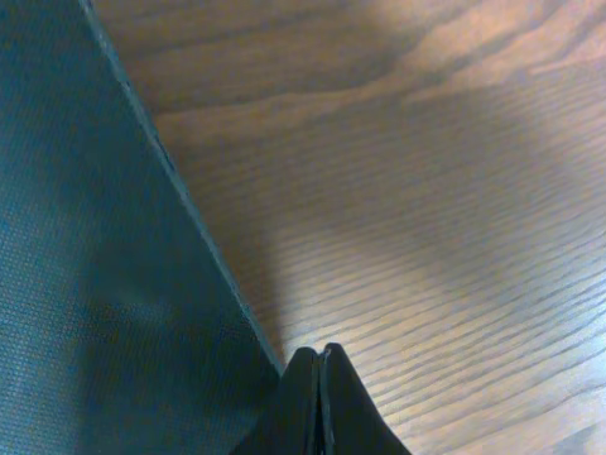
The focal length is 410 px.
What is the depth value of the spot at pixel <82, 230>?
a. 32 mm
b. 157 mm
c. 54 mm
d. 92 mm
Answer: b. 157 mm
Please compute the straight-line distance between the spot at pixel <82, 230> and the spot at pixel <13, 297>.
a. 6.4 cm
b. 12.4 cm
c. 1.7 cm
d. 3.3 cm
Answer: d. 3.3 cm
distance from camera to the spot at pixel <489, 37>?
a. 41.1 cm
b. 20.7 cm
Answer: b. 20.7 cm
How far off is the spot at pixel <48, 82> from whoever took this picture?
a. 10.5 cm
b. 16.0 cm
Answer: b. 16.0 cm
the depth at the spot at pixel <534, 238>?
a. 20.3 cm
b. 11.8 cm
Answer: a. 20.3 cm
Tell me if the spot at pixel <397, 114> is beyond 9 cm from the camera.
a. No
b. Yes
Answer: b. Yes
